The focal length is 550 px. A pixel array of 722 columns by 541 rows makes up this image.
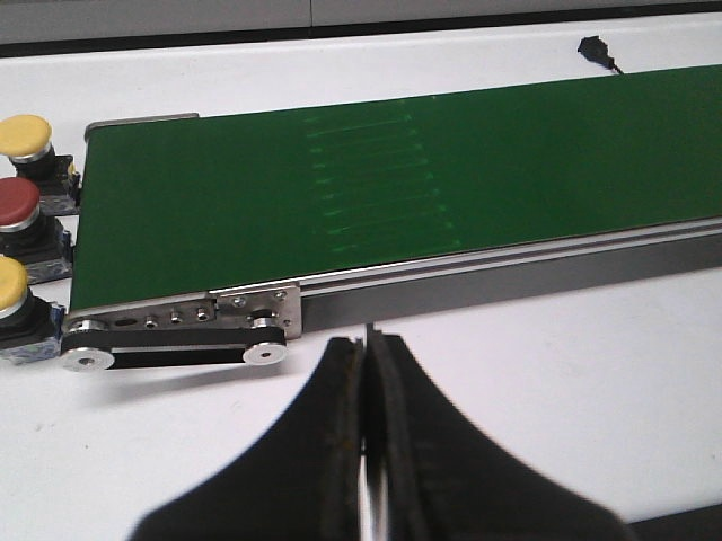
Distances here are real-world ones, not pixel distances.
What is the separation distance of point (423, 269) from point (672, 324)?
0.199 metres

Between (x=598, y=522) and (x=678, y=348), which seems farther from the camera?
(x=678, y=348)

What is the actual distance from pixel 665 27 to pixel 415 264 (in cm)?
48.4

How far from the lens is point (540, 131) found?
1.353 feet

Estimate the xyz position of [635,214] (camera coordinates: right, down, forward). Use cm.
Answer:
(18.2, -2.0, 37.0)

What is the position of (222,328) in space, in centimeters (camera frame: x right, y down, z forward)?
(-8.6, 5.2, 34.3)

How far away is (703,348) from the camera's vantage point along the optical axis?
0.394m

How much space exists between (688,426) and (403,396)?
1.144 ft

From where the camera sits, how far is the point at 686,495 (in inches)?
13.20

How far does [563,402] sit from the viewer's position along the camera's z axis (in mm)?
366

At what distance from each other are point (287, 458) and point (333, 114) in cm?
36.5

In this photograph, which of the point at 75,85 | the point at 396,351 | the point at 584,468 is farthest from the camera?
the point at 75,85

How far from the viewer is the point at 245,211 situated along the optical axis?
0.358 meters

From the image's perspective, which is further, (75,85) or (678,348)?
(75,85)

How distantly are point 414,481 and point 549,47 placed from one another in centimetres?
60.4

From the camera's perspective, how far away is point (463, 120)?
416 millimetres

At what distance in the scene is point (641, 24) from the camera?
24.52 inches

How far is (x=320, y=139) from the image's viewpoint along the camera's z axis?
0.399 meters

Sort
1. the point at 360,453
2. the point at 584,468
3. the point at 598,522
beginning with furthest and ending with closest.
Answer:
the point at 584,468
the point at 360,453
the point at 598,522

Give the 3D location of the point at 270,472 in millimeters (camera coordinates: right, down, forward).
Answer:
(-11, 28, 68)

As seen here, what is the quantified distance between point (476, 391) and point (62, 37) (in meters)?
0.506

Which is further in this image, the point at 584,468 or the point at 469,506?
the point at 584,468

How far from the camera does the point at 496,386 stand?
370 millimetres
